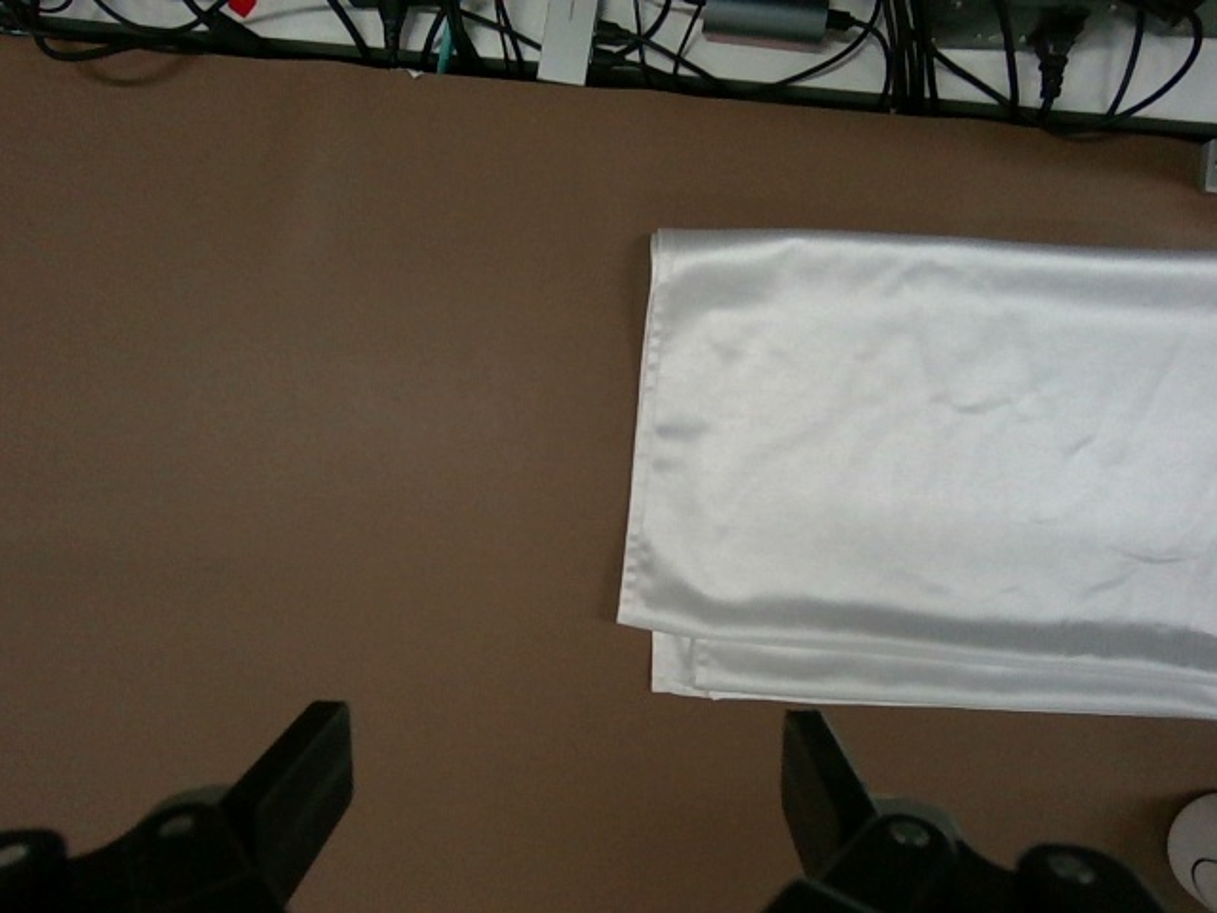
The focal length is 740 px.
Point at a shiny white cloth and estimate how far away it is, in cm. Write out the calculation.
Pixel: (927, 455)
Edge pixels: (916, 703), (934, 241)
Size in pixels = √((934 − 916)² + (703 − 241)²) = 462 px
Real size ≈ 35.4 cm
Depth = focal length × real size / size in pixels = 740 × 35.4 / 462 = 56.7 cm
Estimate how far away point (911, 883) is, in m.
0.09
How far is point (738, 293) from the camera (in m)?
0.56
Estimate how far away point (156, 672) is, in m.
0.58
